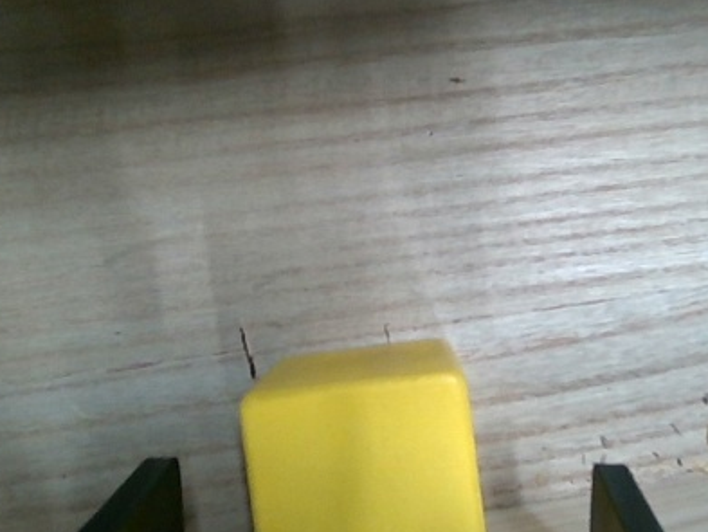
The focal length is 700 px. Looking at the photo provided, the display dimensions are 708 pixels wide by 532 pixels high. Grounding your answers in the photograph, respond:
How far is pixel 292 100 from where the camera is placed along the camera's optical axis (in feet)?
0.65

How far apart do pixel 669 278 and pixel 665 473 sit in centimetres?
5.7

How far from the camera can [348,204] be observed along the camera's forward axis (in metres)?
0.20

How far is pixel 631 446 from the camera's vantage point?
7.77 inches

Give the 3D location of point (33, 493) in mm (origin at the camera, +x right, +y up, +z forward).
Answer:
(-88, -62, 207)

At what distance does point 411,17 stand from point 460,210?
0.185ft

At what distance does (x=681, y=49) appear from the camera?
0.19 metres

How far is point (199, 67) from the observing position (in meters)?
0.20

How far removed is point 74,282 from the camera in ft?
0.67

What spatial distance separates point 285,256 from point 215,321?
2.7 centimetres

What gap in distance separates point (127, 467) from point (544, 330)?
0.405 feet

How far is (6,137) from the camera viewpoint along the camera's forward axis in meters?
0.20

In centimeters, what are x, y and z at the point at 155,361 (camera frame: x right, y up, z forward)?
(-5.4, -2.6, 20.4)

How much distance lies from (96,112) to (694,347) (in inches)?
7.19

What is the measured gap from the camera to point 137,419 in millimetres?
205

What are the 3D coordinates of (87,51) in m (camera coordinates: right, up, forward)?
(-0.073, 0.060, 0.199)

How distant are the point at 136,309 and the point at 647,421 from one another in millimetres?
149

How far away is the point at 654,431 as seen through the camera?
19.7 cm
